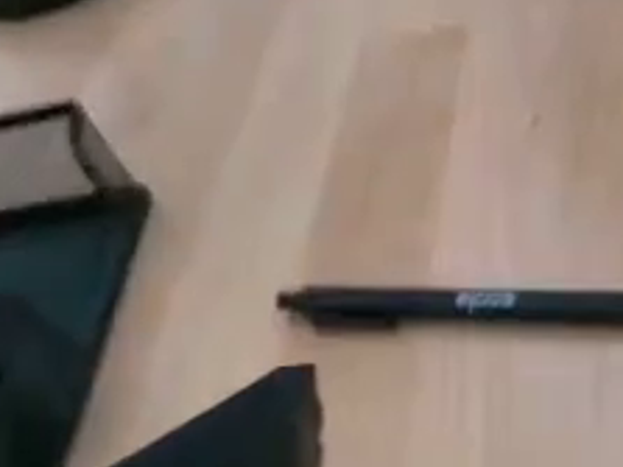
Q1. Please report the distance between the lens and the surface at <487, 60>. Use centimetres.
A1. Looks like 36.0cm.

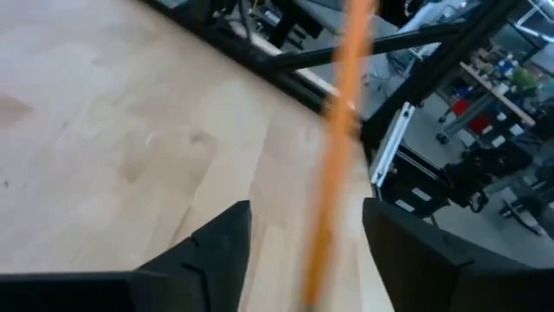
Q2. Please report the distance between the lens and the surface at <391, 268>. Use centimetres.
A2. Looks like 8.4cm.

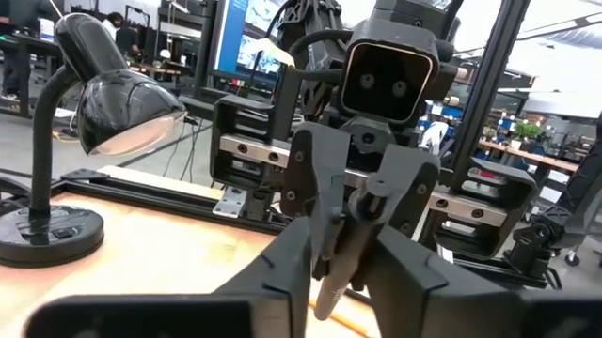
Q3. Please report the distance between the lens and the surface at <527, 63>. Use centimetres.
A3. Looks like 492.5cm.

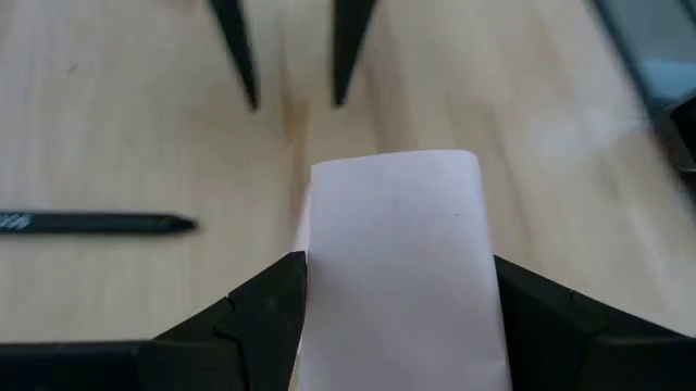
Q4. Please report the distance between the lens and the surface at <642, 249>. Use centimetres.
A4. Looks like 19.1cm.

